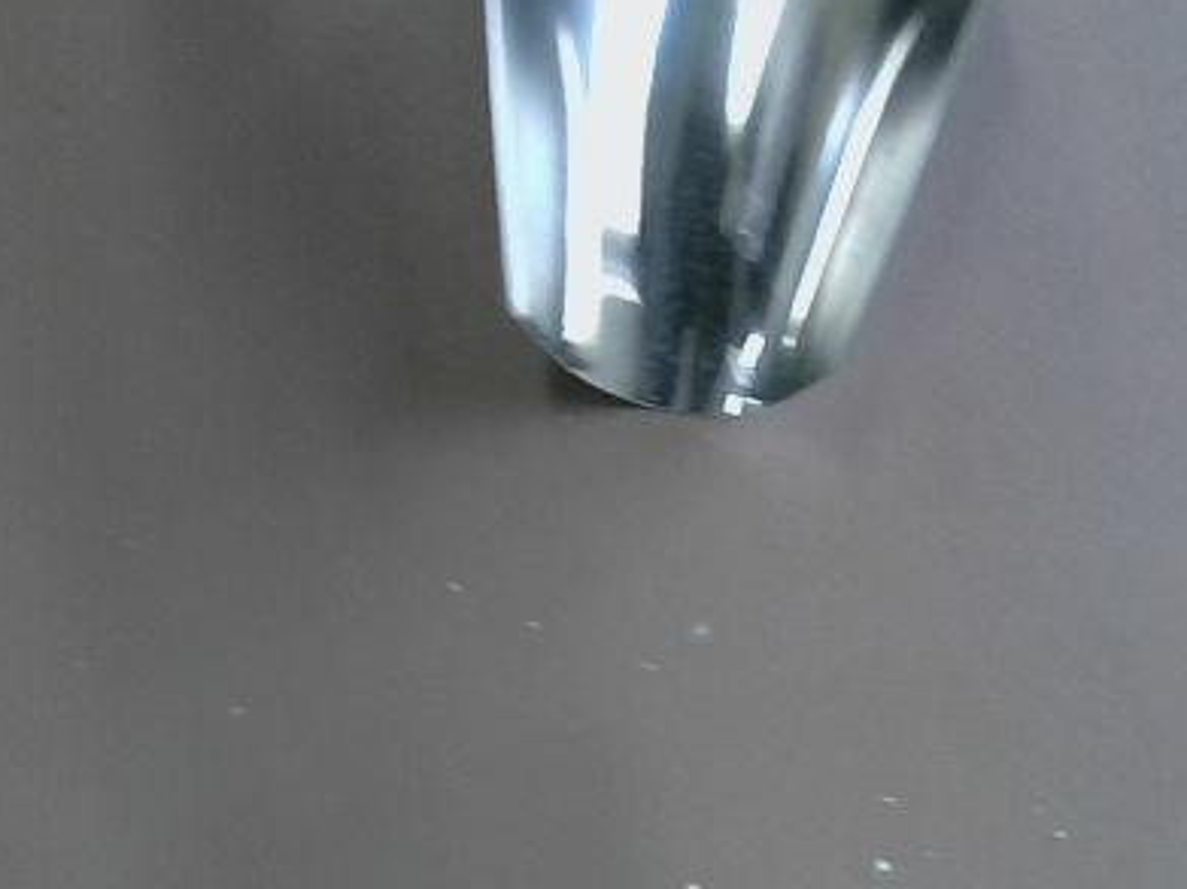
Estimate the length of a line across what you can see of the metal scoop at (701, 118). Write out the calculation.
Actual span ≈ 8.7 cm
Opposite edges: (496, 118), (939, 118)
Span in pixels = 939 − 496 = 443 px
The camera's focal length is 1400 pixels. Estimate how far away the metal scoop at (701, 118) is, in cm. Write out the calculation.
Depth = focal length × actual span ÷ span in pixels = 1400 × 8.7 ÷ 443 = 27.5 cm
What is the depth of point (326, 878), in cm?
30.4
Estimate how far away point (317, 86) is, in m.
0.304
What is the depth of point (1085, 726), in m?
0.296
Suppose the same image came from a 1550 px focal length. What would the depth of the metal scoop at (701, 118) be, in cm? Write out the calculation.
Depth = focal length × actual span ÷ span in pixels = 1550 × 8.7 ÷ 443 = 30.4 cm
